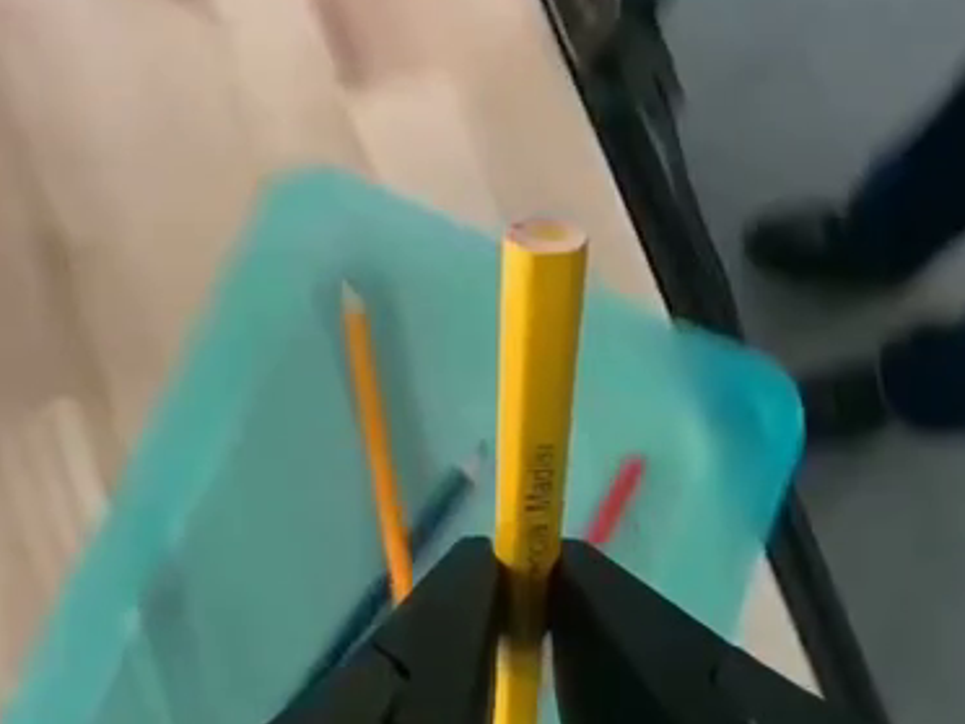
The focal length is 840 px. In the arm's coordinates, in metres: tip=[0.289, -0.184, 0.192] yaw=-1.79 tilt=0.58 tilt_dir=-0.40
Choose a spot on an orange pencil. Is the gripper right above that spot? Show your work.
Orange pencil: at (377, 455)
Spot straight below the gripper: (425, 610)
Gap right in the image ≈ -0.018 m
Gap up in the image ≈ 0.055 m
Image right, in the arm's axes = (cos(yaw), sin(yaw)) = (cos(-1.79), sin(-1.79)) = (-0.217, -0.976)
Image up, in the arm's axes = (-sin(yaw), cos(yaw)) = (0.976, -0.217)
Move = gap right × image right + gap up × image up = -0.018 × (-0.217, -0.976) + 0.055 × (0.976, -0.217) = (0.058, 0.006) m
Target = tip + move = (0.289, -0.184) + (0.058, 0.006) = (0.347, -0.178) m
Length of the move = √(0.058² + 0.006²) = 0.058 m
Lined up (within 0.02 m)? 0.058 ≥ 0.02, so no
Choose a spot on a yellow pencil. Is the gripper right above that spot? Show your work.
Yellow pencil: at (535, 387)
Spot straight below the gripper: (425, 610)
Gap right in the image ≈ -0.004 m
Gap up in the image ≈ 0.019 m
Image right, in the arm's axes = (cos(yaw), sin(yaw)) = (cos(-1.79), sin(-1.79)) = (-0.217, -0.976)
Image up, in the arm's axes = (-sin(yaw), cos(yaw)) = (0.976, -0.217)
Move = gap right × image right + gap up × image up = -0.004 × (-0.217, -0.976) + 0.019 × (0.976, -0.217) = (0.019, 0.000) m
Target = tip + move = (0.289, -0.184) + (0.019, 0.000) = (0.308, -0.184) m
Length of the move = √(0.019² + 0.000²) = 0.019 m
Lined up (within 0.02 m)? 0.019 < 0.02, so yes
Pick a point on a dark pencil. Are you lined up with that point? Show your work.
Dark pencil: at (418, 543)
Spot straight below the gripper: (425, 610)
Gap right in the image ≈ -0.002 m
Gap up in the image ≈ 0.024 m
Image right, in the arm's axes = (cos(yaw), sin(yaw)) = (cos(-1.79), sin(-1.79)) = (-0.217, -0.976)
Image up, in the arm's axes = (-sin(yaw), cos(yaw)) = (0.976, -0.217)
Move = gap right × image right + gap up × image up = -0.002 × (-0.217, -0.976) + 0.024 × (0.976, -0.217) = (0.024, -0.003) m
Target = tip + move = (0.289, -0.184) + (0.024, -0.003) = (0.313, -0.187) m
Length of the move = √(0.024² + (-0.003)²) = 0.024 m
Lined up (within 0.02 m)? 0.024 ≥ 0.02, so no
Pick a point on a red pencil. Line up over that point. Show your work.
Red pencil: at (613, 502)
Spot straight below the gripper: (425, 610)
Gap right in the image ≈ 0.073 m
Gap up in the image ≈ 0.041 m
Image right, in the arm's axes = (cos(yaw), sin(yaw)) = (cos(-1.79), sin(-1.79)) = (-0.217, -0.976)
Image up, in the arm's axes = (-sin(yaw), cos(yaw)) = (0.976, -0.217)
Move = gap right × image right + gap up × image up = 0.073 × (-0.217, -0.976) + 0.041 × (0.976, -0.217) = (0.024, -0.080) m
Target = tip + move = (0.289, -0.184) + (0.024, -0.080) = (0.313, -0.264) m
Length of the move = √(0.024² + (-0.080)²) = 0.084 m
Already lined up (within 0.02 m)? 0.084 ≥ 0.02, so no
